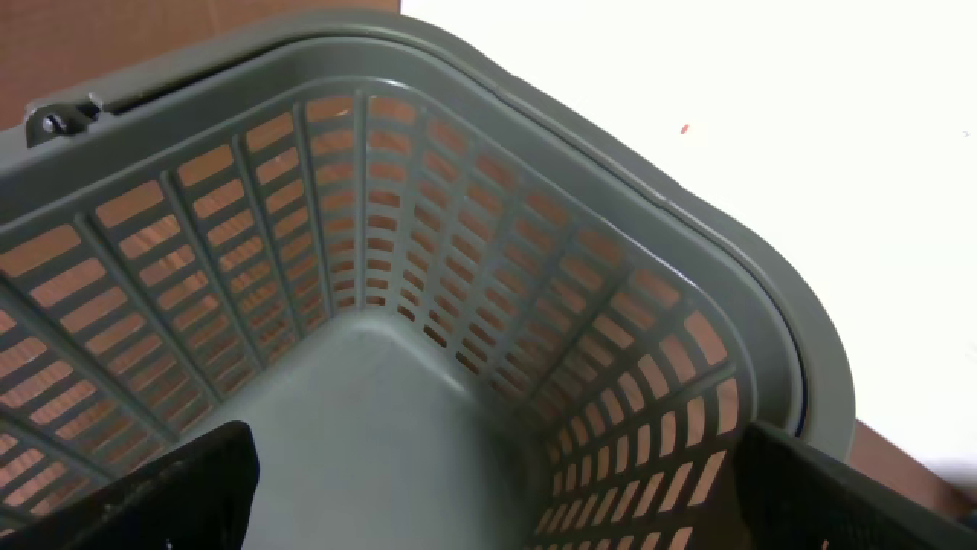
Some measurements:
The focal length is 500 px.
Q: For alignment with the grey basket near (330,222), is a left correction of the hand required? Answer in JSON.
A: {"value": true}
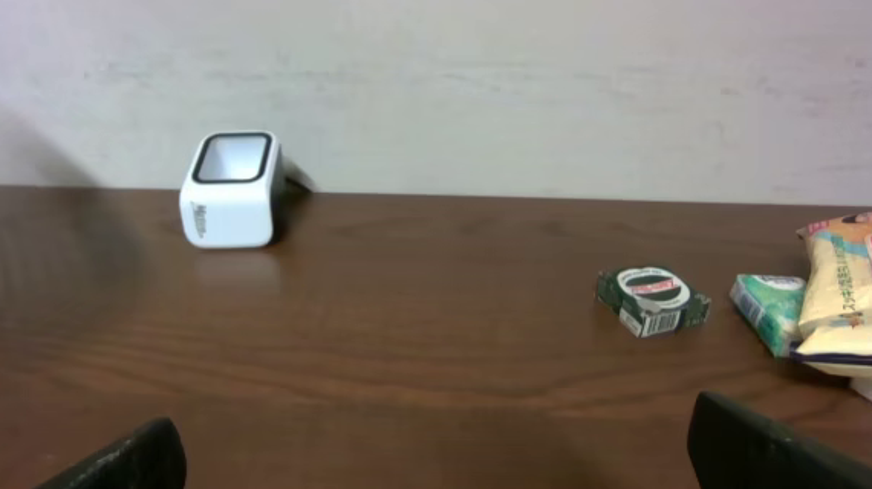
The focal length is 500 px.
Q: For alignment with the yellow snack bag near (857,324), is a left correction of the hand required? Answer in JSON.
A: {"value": false}
